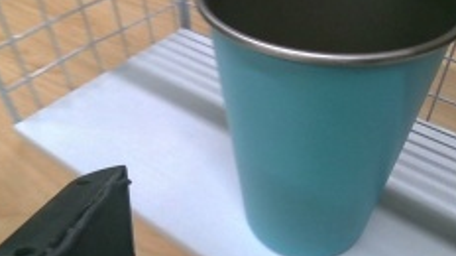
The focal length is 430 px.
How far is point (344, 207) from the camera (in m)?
0.172
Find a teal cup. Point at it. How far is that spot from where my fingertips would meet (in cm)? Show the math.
Where the fingertips would meet: pixel (294, 180), depth ~ 11.2 cm
Teal cup: pixel (339, 16), depth ~ 17.6 cm
Forward = object depth - fingertip depth = 17.6 - 11.2 = 6.4 cm
Right of the fingertips ~ 2.3 cm
Down from the fingertips ~ -6.4 cm
Straight-line distance = sqrt(forward**2 + right**2 + down**2) = sqrt(6.4**2 + 2.3**2 + (-6.4)**2) = 9.3 cm
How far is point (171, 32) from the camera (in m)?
0.380
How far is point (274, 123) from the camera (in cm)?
14.0
